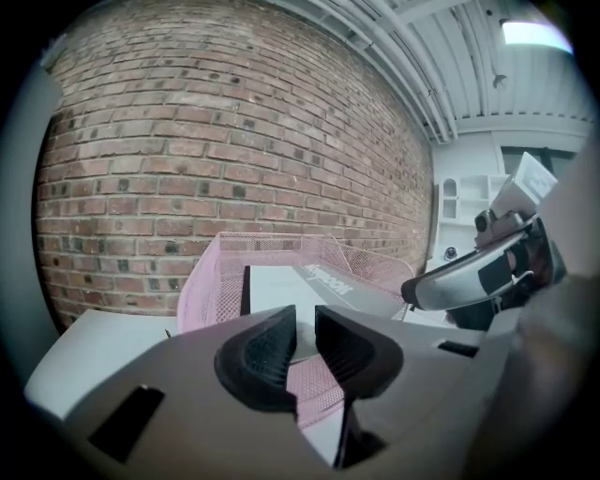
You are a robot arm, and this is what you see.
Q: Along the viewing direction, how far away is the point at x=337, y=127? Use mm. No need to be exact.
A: Approximately 543 mm
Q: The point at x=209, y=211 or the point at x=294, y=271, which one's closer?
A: The point at x=294, y=271
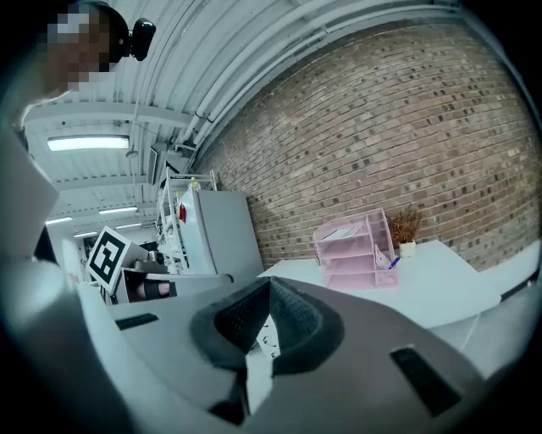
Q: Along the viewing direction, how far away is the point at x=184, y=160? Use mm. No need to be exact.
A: Approximately 1826 mm
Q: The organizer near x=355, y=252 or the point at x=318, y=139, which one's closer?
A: The organizer near x=355, y=252
